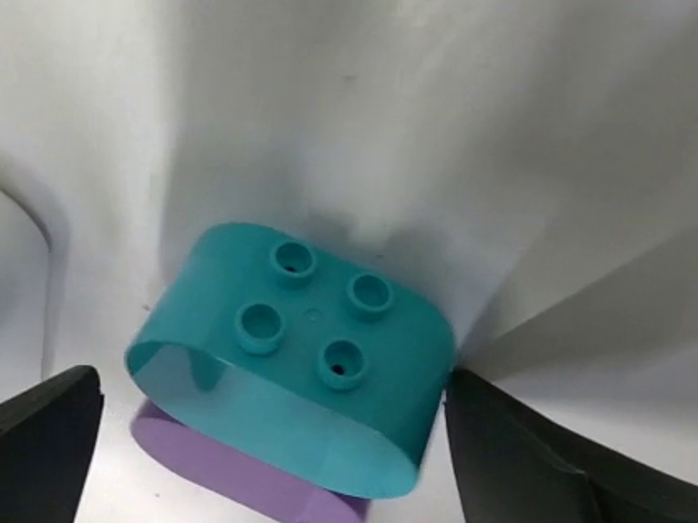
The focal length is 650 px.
<question>I need to know: is the spot at column 573, row 106 nearer the camera than the spot at column 112, row 106 is? Yes or no?</question>
<answer>Yes</answer>
<question>Find which of the spot at column 94, row 285 and the spot at column 402, row 186 lies farther from the camera. Answer in a sentence.</question>
<answer>Measured from the camera, the farther of the spot at column 94, row 285 and the spot at column 402, row 186 is the spot at column 94, row 285.</answer>
<question>please estimate depth for the spot at column 219, row 354
Roughly is fine. Answer in a sentence.</question>
<answer>From the look of it, the spot at column 219, row 354 is 108 mm from the camera.</answer>
<question>What distance is the spot at column 389, row 175 from the camera at? Roughly is fine. Answer in a sentence.</question>
<answer>In this image, the depth of the spot at column 389, row 175 is roughly 111 mm.</answer>
